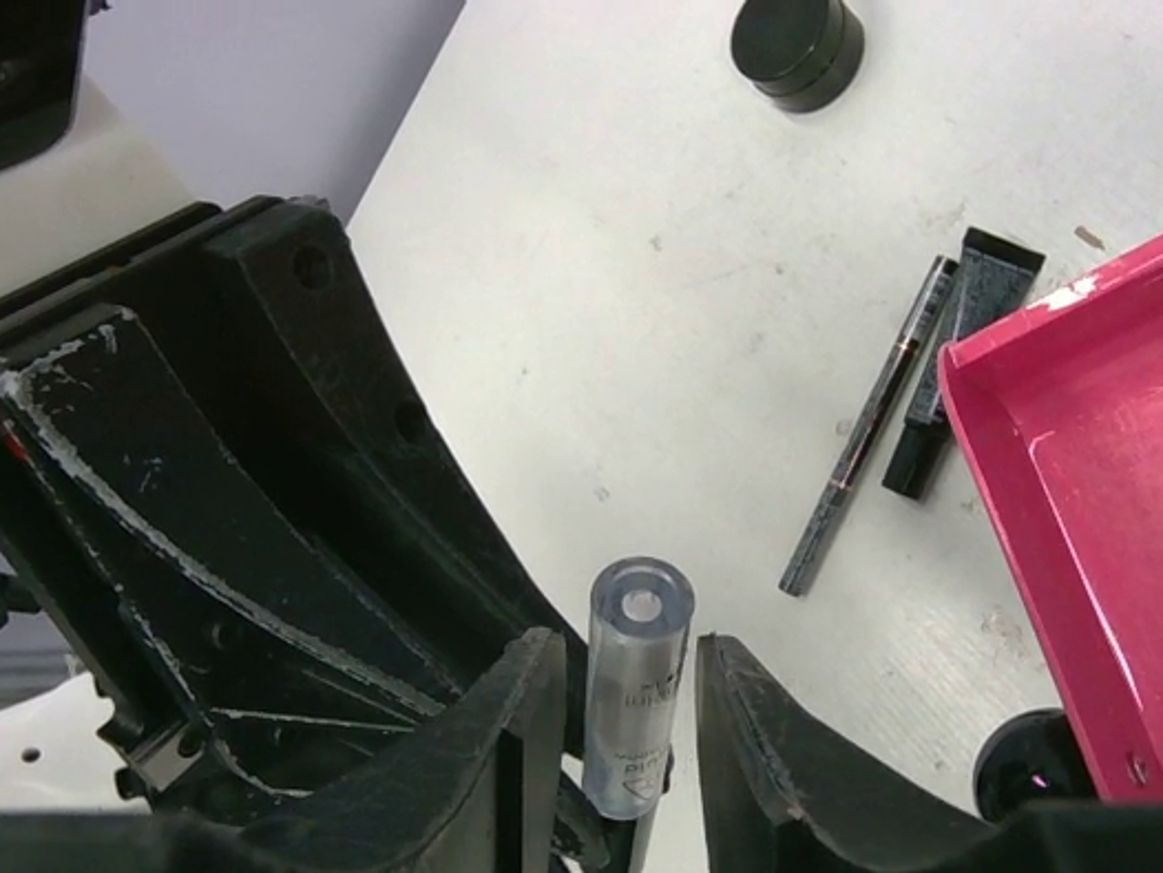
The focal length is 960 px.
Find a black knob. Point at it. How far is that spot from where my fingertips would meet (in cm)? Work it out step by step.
Where the fingertips would meet: pixel (625, 646), depth ≈ 14.9 cm
Black knob: pixel (805, 71), depth ≈ 37.9 cm
Forward = object depth - fingertip depth = 37.9 - 14.9 = 23.0 cm
Right of the fingertips ≈ 6.7 cm
Down from the fingertips ≈ -19.9 cm
Total distance = √(forward² + right² + down²) = √(23.0² + 6.7² + (-19.9)²) = 31.1 cm
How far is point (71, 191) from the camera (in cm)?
15.5
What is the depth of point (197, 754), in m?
0.19
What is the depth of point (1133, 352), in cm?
19.2
